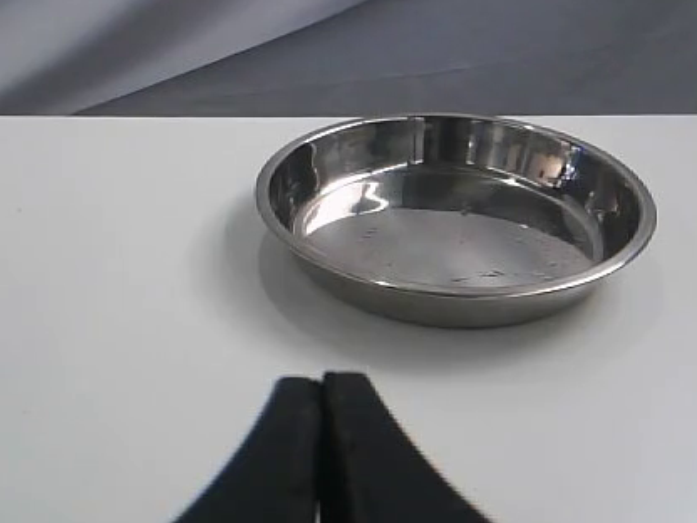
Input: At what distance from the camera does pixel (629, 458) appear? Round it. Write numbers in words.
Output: thirty-seven centimetres
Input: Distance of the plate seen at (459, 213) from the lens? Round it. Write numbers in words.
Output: fifty-six centimetres
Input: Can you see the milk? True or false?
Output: false
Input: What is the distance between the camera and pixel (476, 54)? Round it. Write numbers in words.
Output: one hundred sixteen centimetres
